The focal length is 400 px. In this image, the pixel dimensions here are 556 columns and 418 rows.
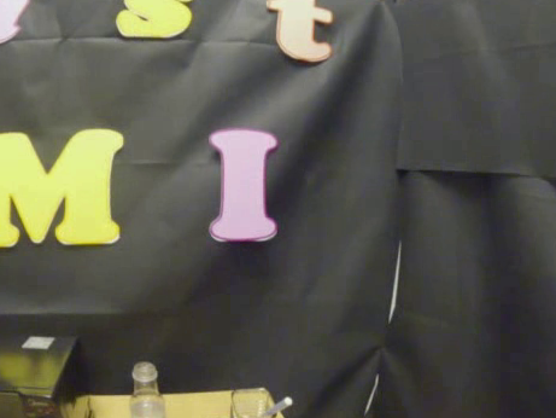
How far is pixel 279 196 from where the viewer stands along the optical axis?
928mm

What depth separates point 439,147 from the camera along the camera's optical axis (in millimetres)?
935

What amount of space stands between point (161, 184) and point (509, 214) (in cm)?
76.9

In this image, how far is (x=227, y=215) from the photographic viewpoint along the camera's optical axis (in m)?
0.872

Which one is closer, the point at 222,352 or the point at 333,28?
the point at 222,352

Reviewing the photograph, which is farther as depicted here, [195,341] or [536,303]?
[195,341]

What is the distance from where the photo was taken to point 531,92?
69.3 cm

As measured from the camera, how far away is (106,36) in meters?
0.832

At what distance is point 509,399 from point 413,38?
1136mm

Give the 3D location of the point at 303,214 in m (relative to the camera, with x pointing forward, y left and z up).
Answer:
(0.954, -0.062, -0.014)

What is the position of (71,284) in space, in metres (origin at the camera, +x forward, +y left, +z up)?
(0.756, 0.459, -0.171)

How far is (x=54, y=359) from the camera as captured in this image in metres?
0.479

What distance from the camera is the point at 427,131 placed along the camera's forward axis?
3.213 feet

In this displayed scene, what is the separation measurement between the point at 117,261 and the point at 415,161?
2.652ft

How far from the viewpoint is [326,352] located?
37.21 inches

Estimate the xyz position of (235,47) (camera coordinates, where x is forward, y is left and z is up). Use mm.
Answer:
(935, 99, 490)

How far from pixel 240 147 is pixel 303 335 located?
54.5cm

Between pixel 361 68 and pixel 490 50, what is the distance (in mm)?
390

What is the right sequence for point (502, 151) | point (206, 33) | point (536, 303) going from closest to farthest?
1. point (536, 303)
2. point (502, 151)
3. point (206, 33)

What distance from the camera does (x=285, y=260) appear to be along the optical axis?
3.041 ft

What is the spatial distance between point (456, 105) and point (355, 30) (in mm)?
411

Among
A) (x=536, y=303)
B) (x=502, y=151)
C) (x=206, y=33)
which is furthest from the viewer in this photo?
(x=206, y=33)

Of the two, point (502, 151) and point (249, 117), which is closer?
point (502, 151)
